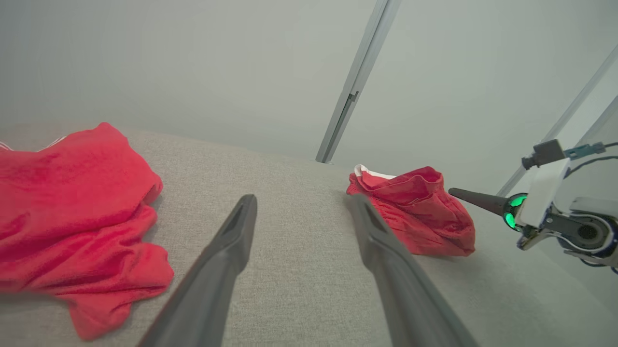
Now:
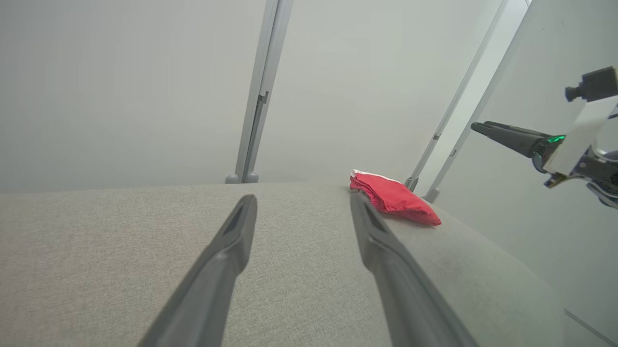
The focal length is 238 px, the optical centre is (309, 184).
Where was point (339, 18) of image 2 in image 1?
[438, 28]
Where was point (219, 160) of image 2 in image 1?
[306, 145]
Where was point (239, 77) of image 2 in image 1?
[336, 77]
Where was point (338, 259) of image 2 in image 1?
hidden
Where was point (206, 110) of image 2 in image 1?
[305, 101]
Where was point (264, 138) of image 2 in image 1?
[346, 132]
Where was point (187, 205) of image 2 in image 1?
[287, 165]
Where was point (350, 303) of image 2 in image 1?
hidden
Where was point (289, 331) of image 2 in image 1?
[353, 256]
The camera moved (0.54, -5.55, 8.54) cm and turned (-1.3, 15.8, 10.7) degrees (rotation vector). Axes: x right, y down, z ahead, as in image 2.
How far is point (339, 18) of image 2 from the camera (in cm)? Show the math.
In image 1: (438, 28)
Lens distortion: small
Corrected for the turn = (438, 28) rotated by (1.3, -15.8, -10.7) degrees = (336, 20)
Parallax in x = 336 - 339 = -3 px, too small to triangulate
Depth by eye: about 67.1 cm
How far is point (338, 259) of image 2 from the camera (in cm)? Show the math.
In image 1: hidden, so can't triangulate
Depth by eye: about 31.6 cm
